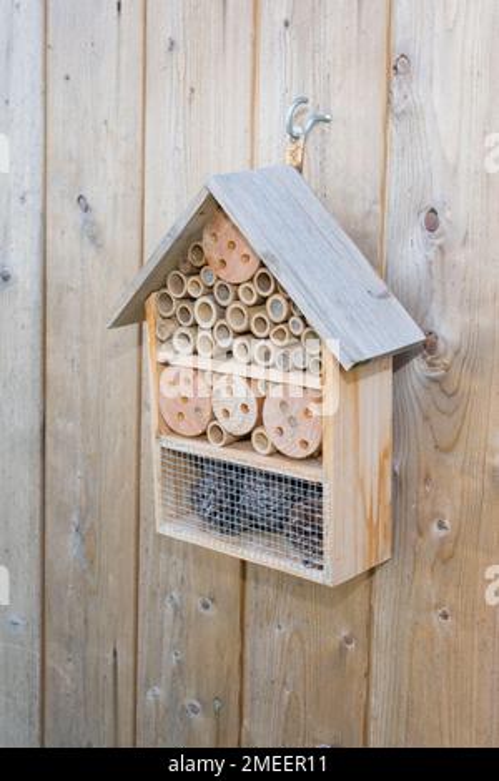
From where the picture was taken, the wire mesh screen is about forty-nine inches away.
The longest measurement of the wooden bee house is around eleven inches.
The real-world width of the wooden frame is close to six inches.
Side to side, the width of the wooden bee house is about seven inches.
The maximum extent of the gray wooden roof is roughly seven inches.
